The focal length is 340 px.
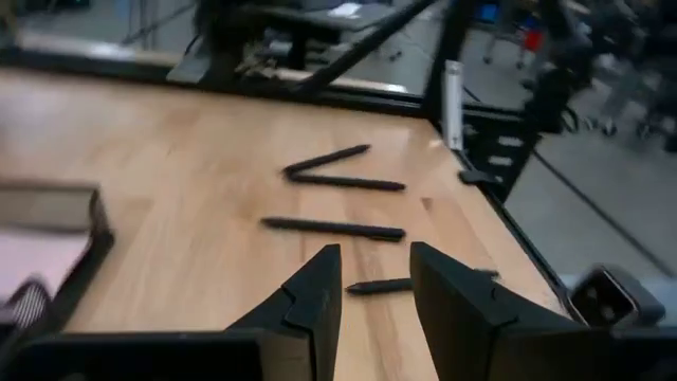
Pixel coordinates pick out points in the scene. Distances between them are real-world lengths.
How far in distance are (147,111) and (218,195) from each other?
21.8 cm

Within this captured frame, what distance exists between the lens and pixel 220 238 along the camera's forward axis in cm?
29.8

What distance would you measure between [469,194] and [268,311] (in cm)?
40.5

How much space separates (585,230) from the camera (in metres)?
1.932

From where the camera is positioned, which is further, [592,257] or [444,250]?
[592,257]

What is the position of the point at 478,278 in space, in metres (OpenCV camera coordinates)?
(0.031, 0.019, 0.078)

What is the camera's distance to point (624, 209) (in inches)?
85.19

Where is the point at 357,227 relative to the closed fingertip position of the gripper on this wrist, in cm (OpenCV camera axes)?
(0.5, 1.2, 22.1)

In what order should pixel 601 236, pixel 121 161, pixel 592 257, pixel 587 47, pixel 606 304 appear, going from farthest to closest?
1. pixel 601 236
2. pixel 592 257
3. pixel 587 47
4. pixel 121 161
5. pixel 606 304

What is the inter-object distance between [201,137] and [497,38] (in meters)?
5.442

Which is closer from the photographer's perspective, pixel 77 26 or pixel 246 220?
pixel 246 220

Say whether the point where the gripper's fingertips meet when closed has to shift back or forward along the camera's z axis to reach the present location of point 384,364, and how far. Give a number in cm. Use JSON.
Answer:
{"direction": "forward", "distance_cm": 11.9}

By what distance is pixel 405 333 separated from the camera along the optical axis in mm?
251

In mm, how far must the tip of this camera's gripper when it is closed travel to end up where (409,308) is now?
180

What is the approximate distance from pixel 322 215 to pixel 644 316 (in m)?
0.266

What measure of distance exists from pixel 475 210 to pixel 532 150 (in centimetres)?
35.6

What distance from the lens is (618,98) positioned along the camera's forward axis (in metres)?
3.201

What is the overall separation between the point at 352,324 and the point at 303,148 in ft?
0.858

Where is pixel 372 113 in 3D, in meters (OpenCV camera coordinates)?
(0.055, -0.139, 0.594)

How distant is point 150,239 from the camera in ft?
0.934

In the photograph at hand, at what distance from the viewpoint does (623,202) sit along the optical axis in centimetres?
224.0

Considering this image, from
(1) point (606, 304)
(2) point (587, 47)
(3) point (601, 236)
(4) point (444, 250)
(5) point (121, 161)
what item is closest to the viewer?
(1) point (606, 304)

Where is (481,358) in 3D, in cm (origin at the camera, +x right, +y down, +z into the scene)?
(2.6, 3.0, 6.2)

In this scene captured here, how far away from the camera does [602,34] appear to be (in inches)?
21.79

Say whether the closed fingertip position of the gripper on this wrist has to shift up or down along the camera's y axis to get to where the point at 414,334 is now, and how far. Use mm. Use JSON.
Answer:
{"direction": "down", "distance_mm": 84}

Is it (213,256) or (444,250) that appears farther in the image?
(444,250)

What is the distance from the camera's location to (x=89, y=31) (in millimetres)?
3198
